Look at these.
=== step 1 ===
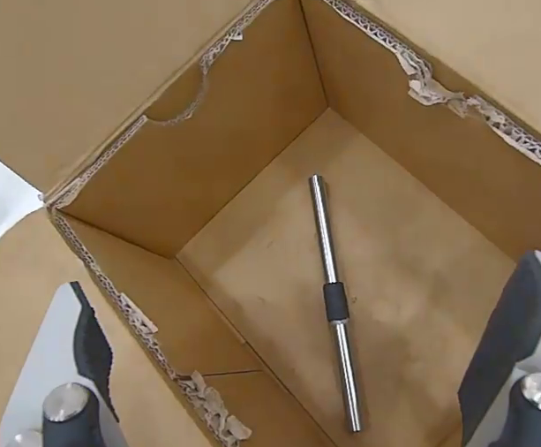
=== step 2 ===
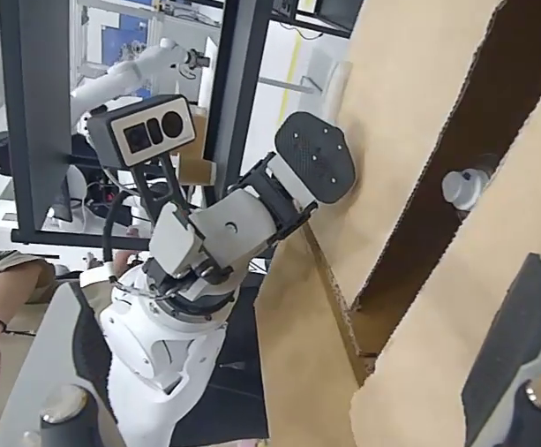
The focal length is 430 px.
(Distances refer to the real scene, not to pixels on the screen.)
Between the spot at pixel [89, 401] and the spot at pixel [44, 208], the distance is 85.7 cm.
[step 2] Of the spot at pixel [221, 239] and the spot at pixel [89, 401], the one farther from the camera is the spot at pixel [221, 239].
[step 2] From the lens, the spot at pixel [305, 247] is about 32.8 cm away.
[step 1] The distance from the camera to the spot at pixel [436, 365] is 34.2 cm.
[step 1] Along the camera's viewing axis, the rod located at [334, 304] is 36.0 cm out.
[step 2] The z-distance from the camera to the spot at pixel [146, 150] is 30.2 cm.
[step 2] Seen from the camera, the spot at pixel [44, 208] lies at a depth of 83.5 cm.
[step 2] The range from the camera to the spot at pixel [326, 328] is 27.5 cm.
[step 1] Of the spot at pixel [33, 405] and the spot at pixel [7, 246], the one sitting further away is the spot at pixel [7, 246].
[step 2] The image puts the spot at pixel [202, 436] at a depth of 82.3 cm.
